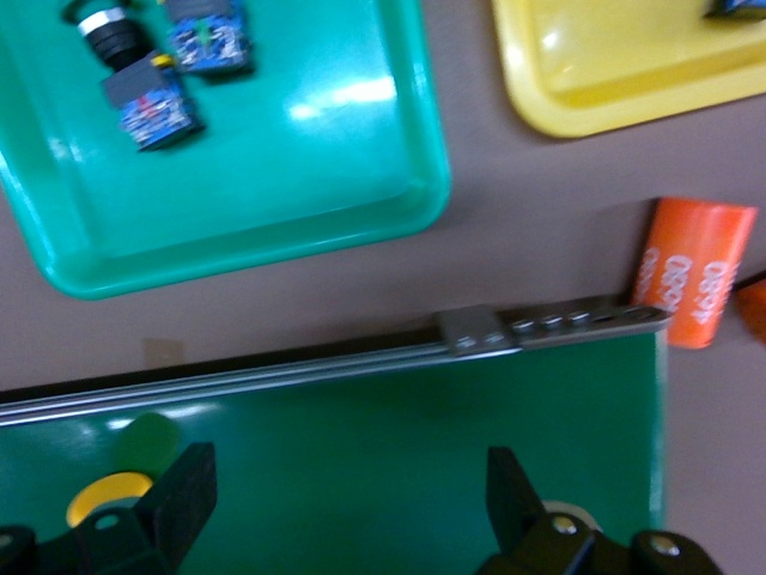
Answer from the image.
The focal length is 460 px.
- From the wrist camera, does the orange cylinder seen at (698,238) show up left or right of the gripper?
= right
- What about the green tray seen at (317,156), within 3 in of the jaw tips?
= no
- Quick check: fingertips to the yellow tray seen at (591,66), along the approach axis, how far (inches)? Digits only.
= 4.5
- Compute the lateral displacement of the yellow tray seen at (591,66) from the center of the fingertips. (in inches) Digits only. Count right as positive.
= +5.0
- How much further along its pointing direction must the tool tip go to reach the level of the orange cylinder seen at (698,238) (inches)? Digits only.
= 3.6
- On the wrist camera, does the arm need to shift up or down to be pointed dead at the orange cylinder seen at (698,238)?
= up
